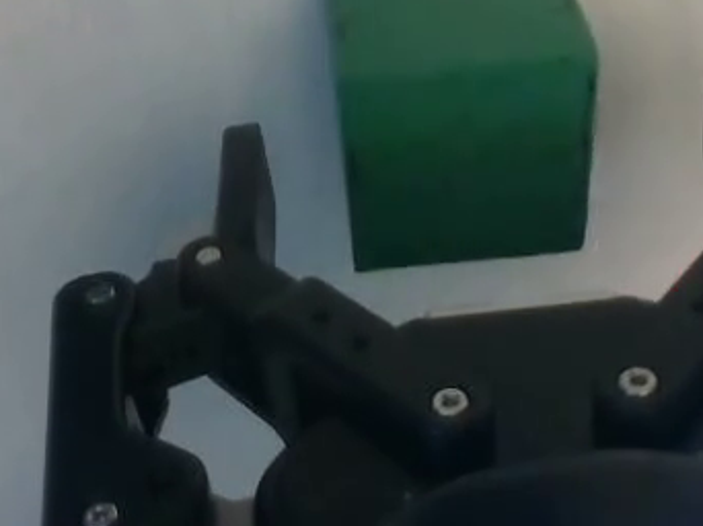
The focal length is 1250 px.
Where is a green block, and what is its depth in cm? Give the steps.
Position in the image: (463, 95)
Edge pixels: (338, 114), (597, 86)
Size in pixels = √((597 - 338)² + (114 - 86)²) = 261 px
Physical size ≈ 4.8 cm
Depth = focal length · physical size / size in pixels = 1250 · 4.8 / 261 = 23.0 cm
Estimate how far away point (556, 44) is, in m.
0.231
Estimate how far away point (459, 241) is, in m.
0.255
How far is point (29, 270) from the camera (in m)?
0.320
